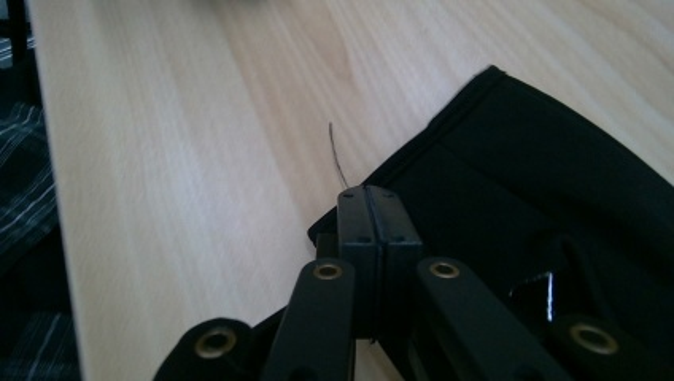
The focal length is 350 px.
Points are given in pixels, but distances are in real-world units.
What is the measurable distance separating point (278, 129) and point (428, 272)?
8.6 centimetres

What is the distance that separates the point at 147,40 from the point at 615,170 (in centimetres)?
19.5

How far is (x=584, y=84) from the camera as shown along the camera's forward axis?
0.421ft

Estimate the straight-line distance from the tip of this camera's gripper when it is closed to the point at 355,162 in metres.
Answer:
0.021

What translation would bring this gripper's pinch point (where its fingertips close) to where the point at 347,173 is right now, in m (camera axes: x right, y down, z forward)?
(-0.005, -0.012, 0.011)

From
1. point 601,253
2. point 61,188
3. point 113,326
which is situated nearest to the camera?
point 601,253

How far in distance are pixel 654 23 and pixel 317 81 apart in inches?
5.30

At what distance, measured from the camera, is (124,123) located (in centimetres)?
14.1

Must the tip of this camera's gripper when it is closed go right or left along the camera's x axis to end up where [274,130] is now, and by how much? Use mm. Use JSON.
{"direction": "left", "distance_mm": 33}

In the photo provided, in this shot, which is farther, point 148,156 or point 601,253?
point 148,156

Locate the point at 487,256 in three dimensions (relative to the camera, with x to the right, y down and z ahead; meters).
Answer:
(0.041, 0.018, 0.094)

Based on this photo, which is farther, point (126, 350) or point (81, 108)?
point (81, 108)

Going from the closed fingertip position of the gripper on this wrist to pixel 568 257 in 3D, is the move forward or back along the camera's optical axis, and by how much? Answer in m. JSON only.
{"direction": "back", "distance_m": 0.021}

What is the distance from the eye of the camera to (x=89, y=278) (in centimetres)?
11.9

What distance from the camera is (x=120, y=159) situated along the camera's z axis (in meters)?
0.135

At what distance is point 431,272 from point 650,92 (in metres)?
0.123

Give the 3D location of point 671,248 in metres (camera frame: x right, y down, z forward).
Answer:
(0.085, 0.015, 0.088)

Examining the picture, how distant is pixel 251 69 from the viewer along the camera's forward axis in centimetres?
14.5

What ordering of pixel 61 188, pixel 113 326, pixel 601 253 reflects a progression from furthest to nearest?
pixel 61 188 > pixel 113 326 > pixel 601 253

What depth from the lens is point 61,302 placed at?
175 millimetres

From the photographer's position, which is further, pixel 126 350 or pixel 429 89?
pixel 429 89

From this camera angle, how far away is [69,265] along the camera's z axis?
0.121 meters

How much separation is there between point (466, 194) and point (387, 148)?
0.115ft

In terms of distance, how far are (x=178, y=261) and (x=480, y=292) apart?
98 millimetres

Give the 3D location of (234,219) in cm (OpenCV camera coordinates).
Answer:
(-3.6, 1.0, 12.2)

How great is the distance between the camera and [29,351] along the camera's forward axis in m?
0.161

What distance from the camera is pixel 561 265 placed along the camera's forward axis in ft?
0.298
